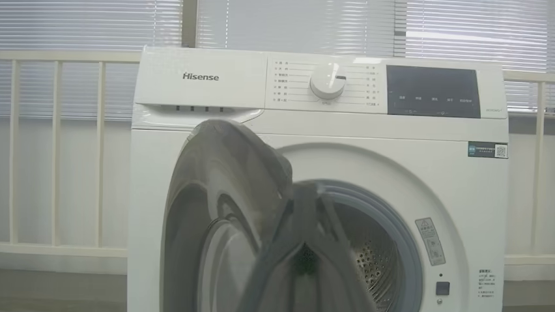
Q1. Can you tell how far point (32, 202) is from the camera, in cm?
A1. About 150.6 centimeters.

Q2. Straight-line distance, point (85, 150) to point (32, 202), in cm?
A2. About 32.6 centimeters.

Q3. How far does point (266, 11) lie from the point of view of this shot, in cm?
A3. About 154.2 centimeters.

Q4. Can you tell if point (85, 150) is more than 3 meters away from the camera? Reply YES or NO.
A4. NO.

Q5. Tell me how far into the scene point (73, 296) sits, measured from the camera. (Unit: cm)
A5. About 139.7 centimeters.

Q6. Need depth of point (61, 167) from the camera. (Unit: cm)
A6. About 150.2 centimeters.

